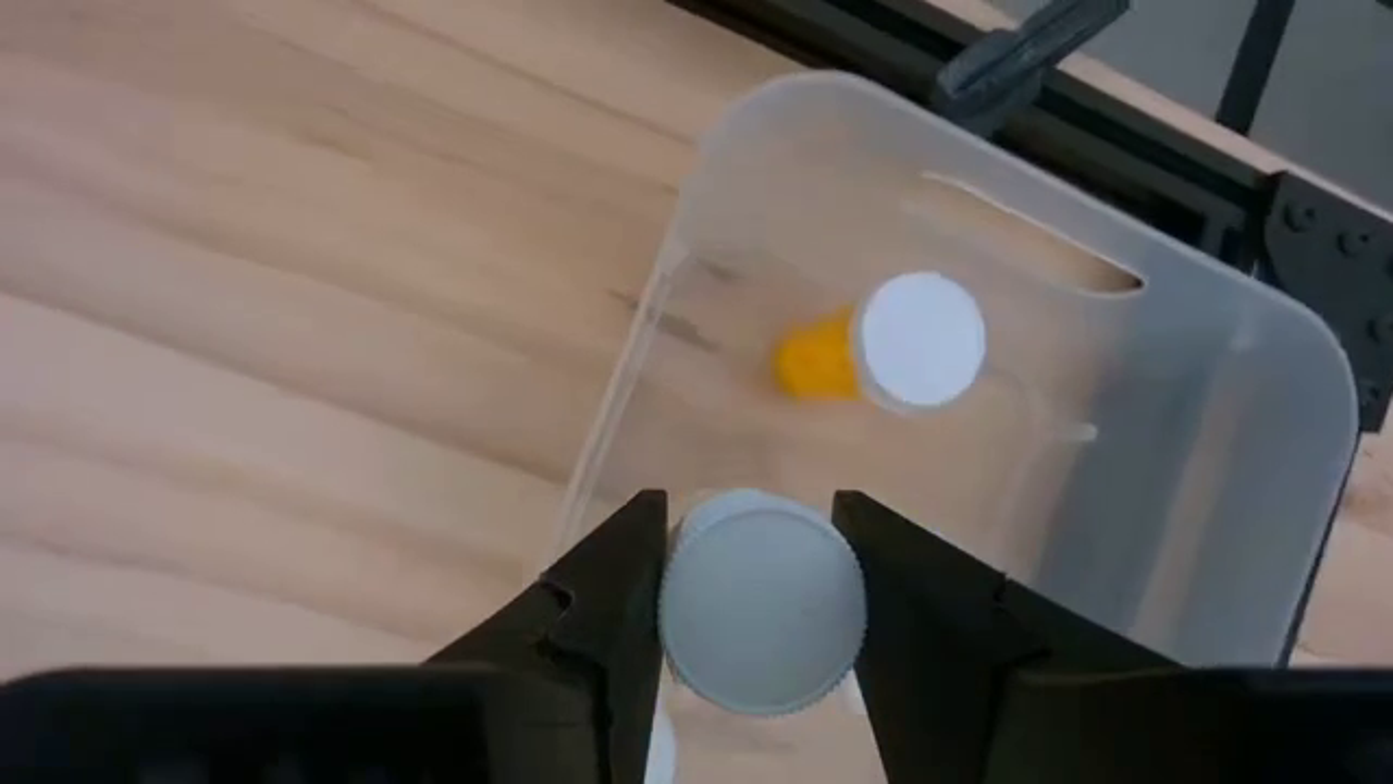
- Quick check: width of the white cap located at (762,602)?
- 2.6 cm
